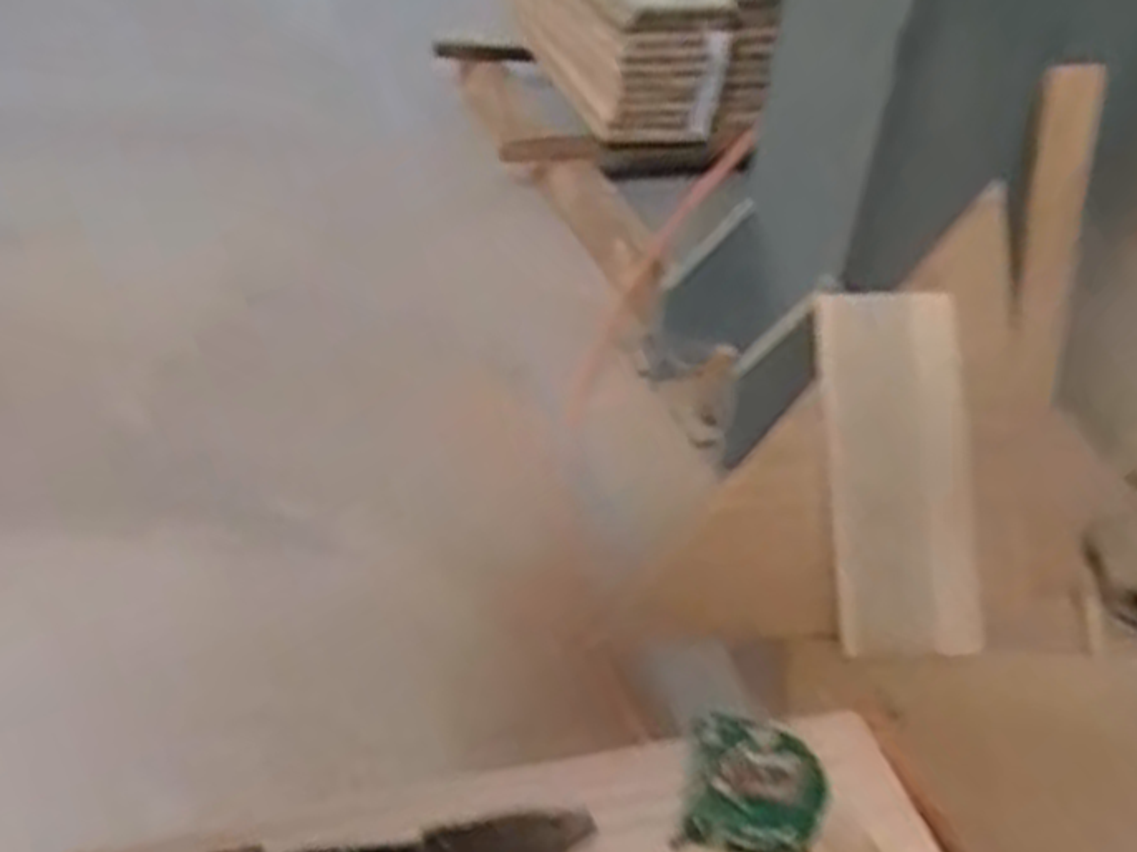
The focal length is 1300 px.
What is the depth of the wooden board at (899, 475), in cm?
134.4
